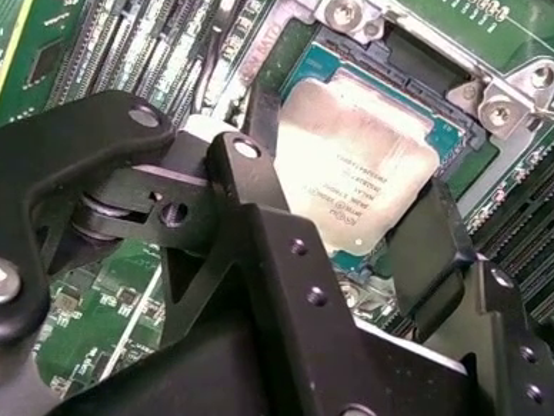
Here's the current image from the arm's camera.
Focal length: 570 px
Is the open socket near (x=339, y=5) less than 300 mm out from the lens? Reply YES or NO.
YES
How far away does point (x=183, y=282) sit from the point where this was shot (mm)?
around 117 mm
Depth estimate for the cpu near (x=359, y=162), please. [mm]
around 146 mm
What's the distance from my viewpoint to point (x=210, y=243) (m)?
around 0.116 m
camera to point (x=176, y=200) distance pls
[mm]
around 111 mm
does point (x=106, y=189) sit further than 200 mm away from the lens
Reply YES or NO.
NO
